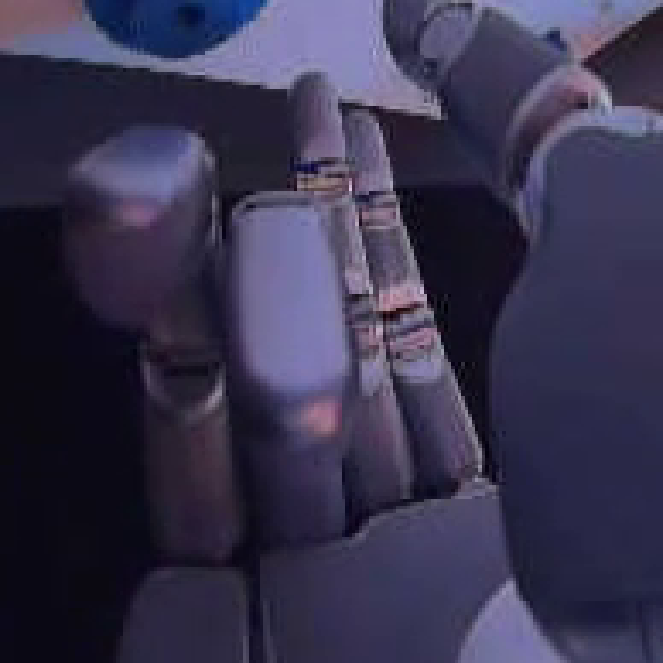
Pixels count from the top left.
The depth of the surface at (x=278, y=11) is 173 millimeters.
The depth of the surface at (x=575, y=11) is 228 millimeters.
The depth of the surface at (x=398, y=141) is 350 millimeters.
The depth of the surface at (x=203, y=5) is 128 millimeters.
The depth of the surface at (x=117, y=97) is 194 millimeters.
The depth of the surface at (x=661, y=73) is 387 millimeters.
